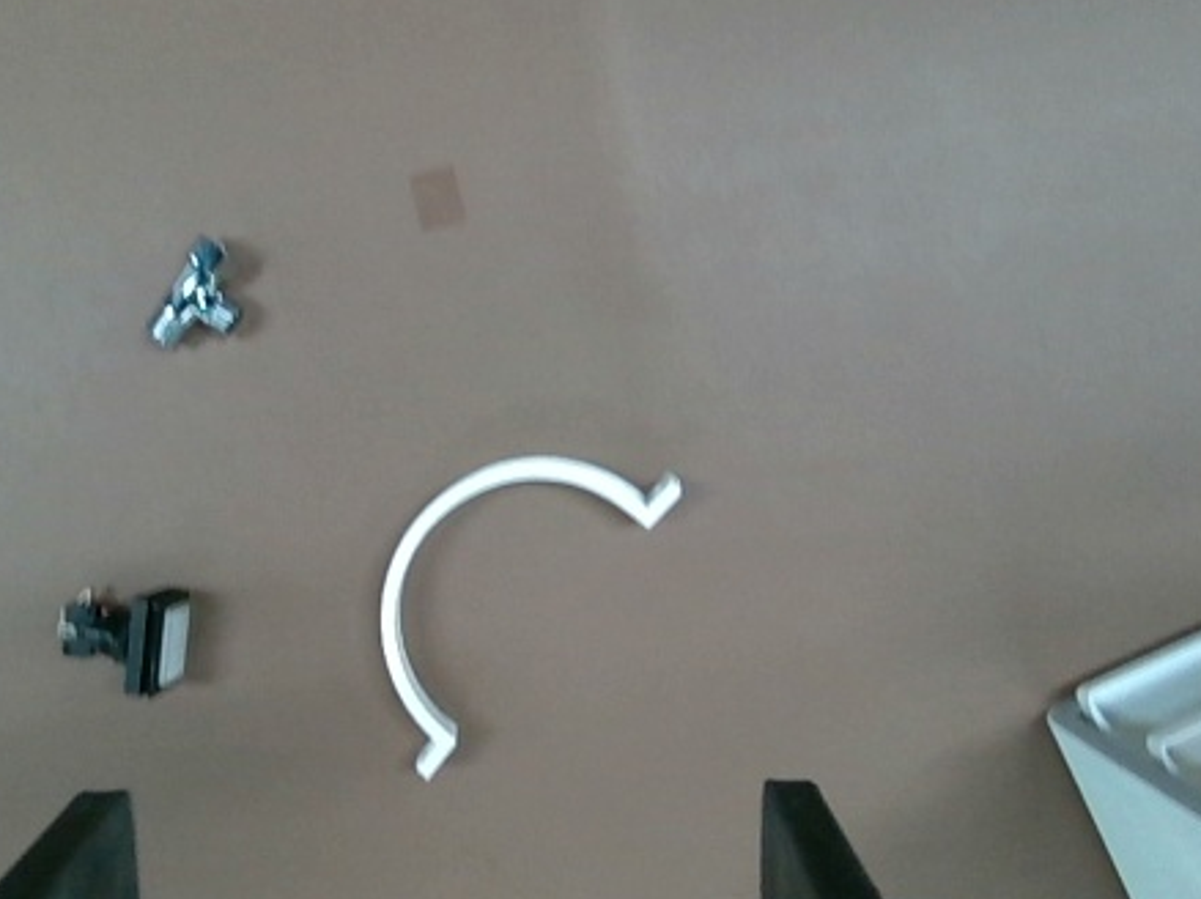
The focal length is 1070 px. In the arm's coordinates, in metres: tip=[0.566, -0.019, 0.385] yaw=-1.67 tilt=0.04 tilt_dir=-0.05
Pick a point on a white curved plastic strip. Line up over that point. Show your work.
White curved plastic strip: pixel (541, 470)
Going straight down, the gripper lands at: (504, 488)
Error right in the image ≈ 0.019 m
Error up in the image ≈ 0.010 m
Image right, in the arm's axes = (cos(yaw), sin(yaw)) = (cos(-1.67), sin(-1.67)) = (-0.099, -0.995)
Image up, in the arm's axes = (-sin(yaw), cos(yaw)) = (0.995, -0.099)
Move = error right × image right + error up × image up = 0.019 × (-0.099, -0.995) + 0.010 × (0.995, -0.099) = (0.008, -0.020) m
Target = tip + move = (0.566, -0.019) + (0.008, -0.020) = (0.574, -0.039) m
Length of the move = √(0.008² + (-0.020)²) = 0.022 m
Lined up already (within 0.02 m)? 0.022 ≥ 0.02, so no
